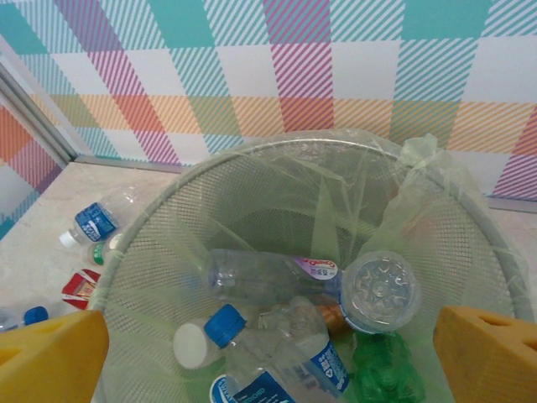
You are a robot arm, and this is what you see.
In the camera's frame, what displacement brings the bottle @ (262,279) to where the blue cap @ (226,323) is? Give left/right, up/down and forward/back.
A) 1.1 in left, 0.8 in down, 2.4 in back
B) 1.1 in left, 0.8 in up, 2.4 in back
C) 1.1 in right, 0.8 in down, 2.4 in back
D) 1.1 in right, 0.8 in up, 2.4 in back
A
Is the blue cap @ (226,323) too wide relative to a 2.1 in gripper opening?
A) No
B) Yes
A
